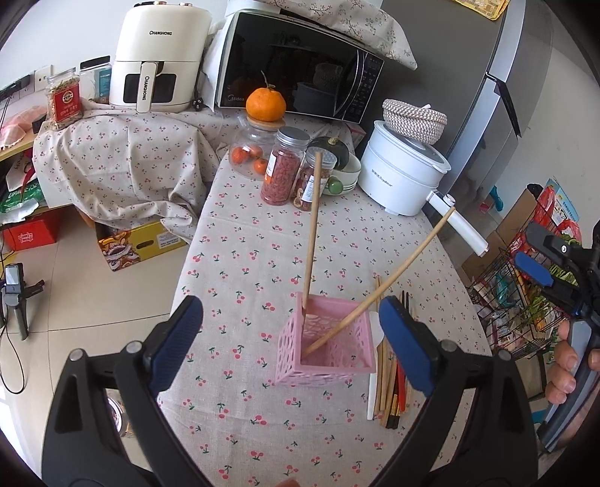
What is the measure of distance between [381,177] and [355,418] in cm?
48.7

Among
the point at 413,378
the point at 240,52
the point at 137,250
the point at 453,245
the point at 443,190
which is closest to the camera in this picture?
the point at 413,378

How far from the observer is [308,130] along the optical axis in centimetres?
64.5

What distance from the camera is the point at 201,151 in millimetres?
529

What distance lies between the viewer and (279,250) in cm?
37.1

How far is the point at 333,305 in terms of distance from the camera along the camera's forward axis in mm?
214

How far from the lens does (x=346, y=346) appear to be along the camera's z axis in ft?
0.733

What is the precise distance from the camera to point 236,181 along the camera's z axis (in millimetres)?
469

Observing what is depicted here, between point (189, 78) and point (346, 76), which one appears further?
point (346, 76)

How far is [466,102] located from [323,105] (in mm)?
457

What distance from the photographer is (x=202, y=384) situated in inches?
7.94

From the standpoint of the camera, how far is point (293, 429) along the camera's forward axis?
18.7 centimetres

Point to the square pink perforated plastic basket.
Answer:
(330, 369)

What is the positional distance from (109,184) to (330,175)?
51.3cm

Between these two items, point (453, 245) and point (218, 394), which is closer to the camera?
point (218, 394)

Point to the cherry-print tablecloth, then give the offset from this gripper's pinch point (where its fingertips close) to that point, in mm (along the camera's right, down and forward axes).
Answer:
(244,240), offset (-73, -27, 236)

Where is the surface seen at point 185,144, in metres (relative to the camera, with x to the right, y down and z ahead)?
(-0.244, -0.212, 0.469)

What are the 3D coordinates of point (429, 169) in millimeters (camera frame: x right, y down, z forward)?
(312, -149, 434)

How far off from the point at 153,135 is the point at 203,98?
17.5 cm
